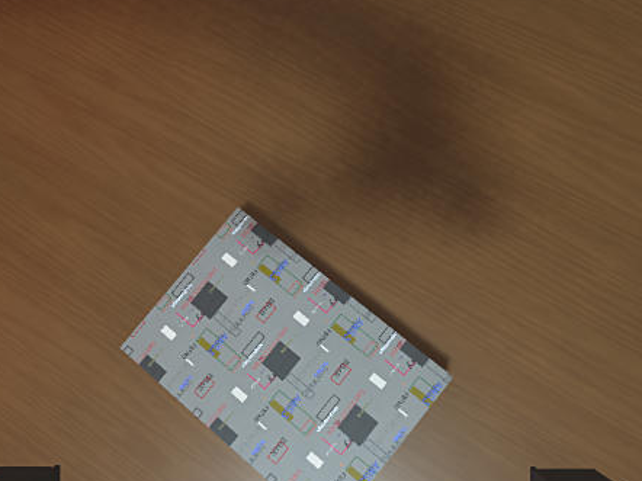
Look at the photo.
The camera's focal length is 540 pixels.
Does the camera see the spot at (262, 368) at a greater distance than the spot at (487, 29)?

no

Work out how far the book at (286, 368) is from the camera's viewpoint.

Looks like 37.7 centimetres.

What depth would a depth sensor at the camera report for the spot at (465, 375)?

Roughly 39.7 centimetres.

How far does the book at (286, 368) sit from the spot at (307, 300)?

Around 5.0 centimetres, point to point.

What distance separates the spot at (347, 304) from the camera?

That's 38.5 centimetres.

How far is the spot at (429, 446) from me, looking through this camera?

I'd say 38.7 centimetres.

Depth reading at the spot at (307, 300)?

The depth is 38.8 centimetres.

